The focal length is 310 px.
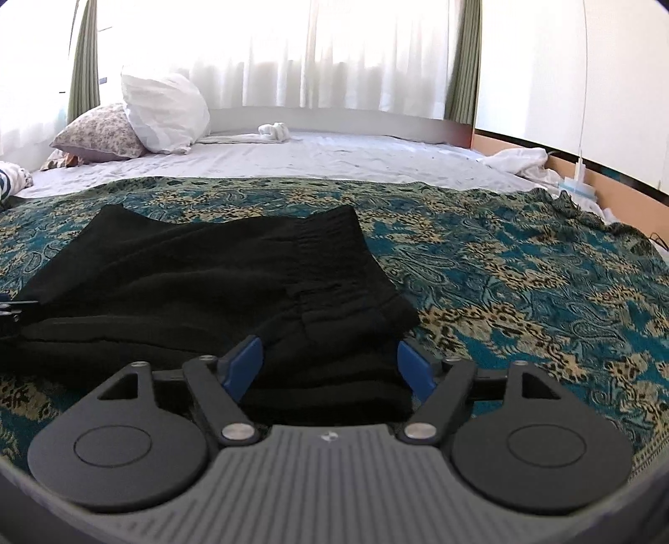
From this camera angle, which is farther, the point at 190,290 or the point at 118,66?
the point at 118,66

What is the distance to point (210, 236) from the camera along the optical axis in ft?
0.845

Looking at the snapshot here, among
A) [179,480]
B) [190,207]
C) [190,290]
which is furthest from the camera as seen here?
[190,207]

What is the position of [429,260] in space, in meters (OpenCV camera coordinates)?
(0.105, -0.006, 0.325)

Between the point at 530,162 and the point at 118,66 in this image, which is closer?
the point at 530,162

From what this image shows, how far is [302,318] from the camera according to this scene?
18.3 centimetres

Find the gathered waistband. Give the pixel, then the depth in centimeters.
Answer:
(335, 234), 25.8 centimeters

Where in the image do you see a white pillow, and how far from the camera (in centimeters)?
[162,113], 90.1 centimeters

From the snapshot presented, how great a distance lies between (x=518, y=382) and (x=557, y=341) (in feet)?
0.633

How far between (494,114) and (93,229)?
1.666 m

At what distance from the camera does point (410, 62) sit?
4.813 ft

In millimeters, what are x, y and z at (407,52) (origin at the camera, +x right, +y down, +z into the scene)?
(432, -1212, 1435)

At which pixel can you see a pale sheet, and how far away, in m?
[335, 155], 0.874 m

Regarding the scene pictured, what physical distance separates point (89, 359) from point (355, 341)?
0.509ft

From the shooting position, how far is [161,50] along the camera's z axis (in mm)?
1253

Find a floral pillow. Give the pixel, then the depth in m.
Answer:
[100, 134], 0.845 m

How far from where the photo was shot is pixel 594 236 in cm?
42.1

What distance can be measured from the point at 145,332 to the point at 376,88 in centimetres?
175.3

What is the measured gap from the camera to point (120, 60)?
1.206 meters

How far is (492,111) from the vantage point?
131.3 centimetres

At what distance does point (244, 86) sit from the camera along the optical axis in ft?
4.717
